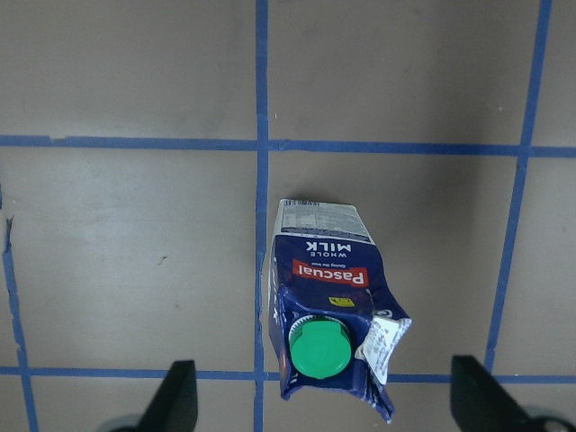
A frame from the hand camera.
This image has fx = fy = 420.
<question>Can you tell how far the point at (x=129, y=295) is from the camera? Report lengths in centimeters.</question>
<answer>Its depth is about 41.2 centimeters.</answer>
<question>So how far away from us is the point at (x=252, y=230) in this picture? Report lengths in centimeters.</question>
<answer>Approximately 39.7 centimeters.</answer>
<question>how far away is the point at (x=482, y=40) from the camera in this shot
Report lengths in centimeters.</question>
<answer>The point at (x=482, y=40) sits about 35.5 centimeters away.</answer>
<question>Distance from camera: which is greater, the point at (x=491, y=259) or the point at (x=559, y=28)?</question>
<answer>The farther one is the point at (x=491, y=259).</answer>
